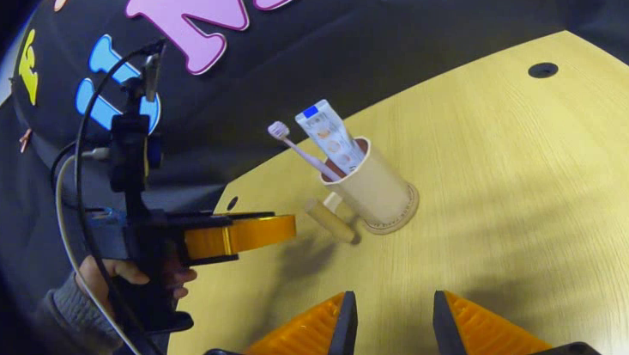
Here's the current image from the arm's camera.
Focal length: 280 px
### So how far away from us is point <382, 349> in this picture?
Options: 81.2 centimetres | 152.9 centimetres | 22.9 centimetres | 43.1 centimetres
22.9 centimetres

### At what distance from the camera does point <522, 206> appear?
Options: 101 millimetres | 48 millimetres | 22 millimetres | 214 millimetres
214 millimetres

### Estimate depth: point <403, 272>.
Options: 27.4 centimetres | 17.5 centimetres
27.4 centimetres

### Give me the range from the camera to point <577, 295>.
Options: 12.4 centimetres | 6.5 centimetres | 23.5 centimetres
12.4 centimetres

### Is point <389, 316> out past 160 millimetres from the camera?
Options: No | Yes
Yes

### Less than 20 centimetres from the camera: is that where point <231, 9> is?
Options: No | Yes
No

